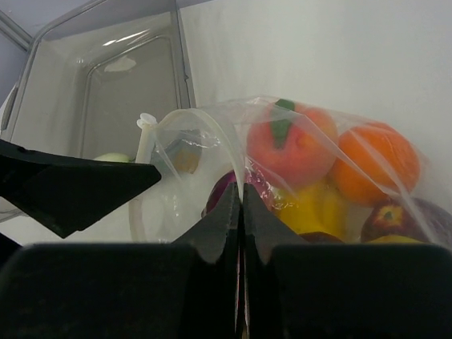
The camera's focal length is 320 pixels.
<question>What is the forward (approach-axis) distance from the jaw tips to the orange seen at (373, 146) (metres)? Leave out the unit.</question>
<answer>0.086</answer>
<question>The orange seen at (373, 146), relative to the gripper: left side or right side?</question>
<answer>right</answer>
